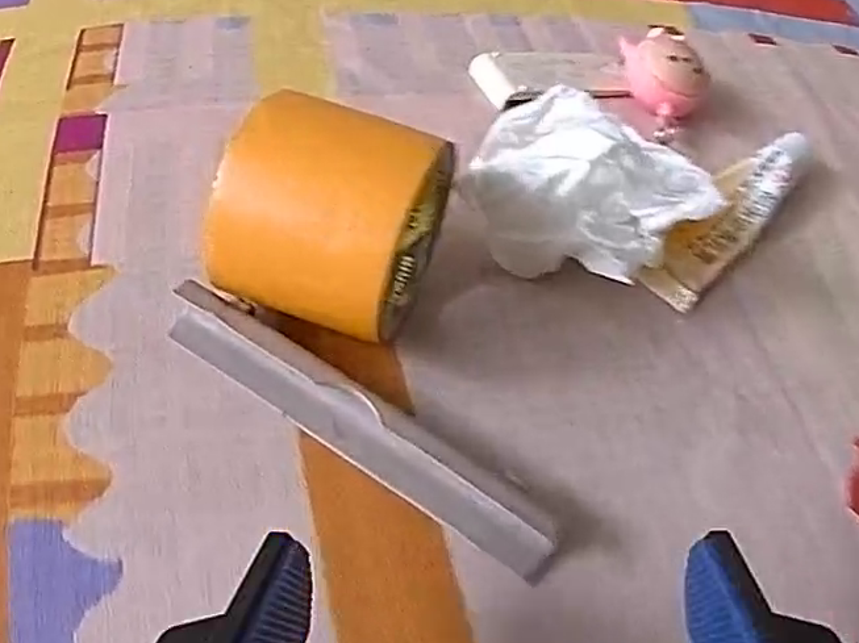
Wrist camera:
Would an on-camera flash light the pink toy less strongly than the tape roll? yes
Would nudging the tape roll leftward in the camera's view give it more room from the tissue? yes
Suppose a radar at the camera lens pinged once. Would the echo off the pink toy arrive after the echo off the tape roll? yes
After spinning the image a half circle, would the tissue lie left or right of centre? left
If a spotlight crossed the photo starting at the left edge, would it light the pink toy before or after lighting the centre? after
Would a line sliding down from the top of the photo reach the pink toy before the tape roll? yes
